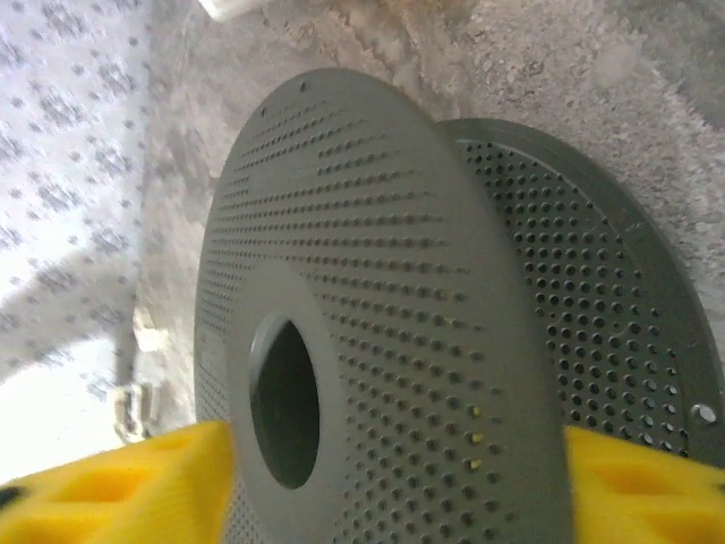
Seen from the camera, the surface at (x=59, y=220) lies at a depth of 613 millimetres.
The depth of the surface at (x=337, y=146) is 109 millimetres.
In terms of distance to the camera, between the surface at (x=317, y=495) and the surface at (x=179, y=285) the larger belongs to the surface at (x=179, y=285).
The camera sees the surface at (x=270, y=45) at a depth of 308 millimetres.
The distance from the camera to the surface at (x=469, y=375) comes out to 74 millimetres.
